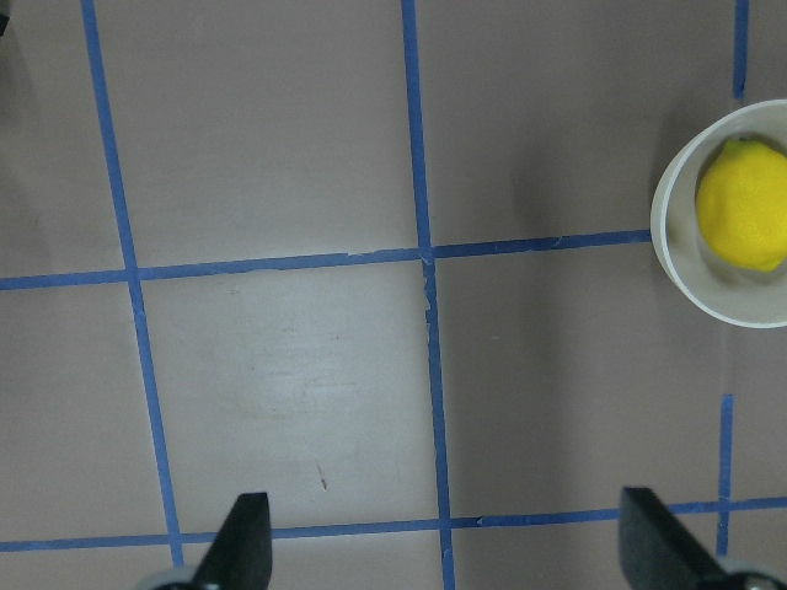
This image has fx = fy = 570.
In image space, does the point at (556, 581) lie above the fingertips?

No.

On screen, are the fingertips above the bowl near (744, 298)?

No.

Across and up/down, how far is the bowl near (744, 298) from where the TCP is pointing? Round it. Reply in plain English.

Correction is 25 centimetres to the right and 3 centimetres up.

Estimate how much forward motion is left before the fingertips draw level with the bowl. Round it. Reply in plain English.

27 centimetres forward.

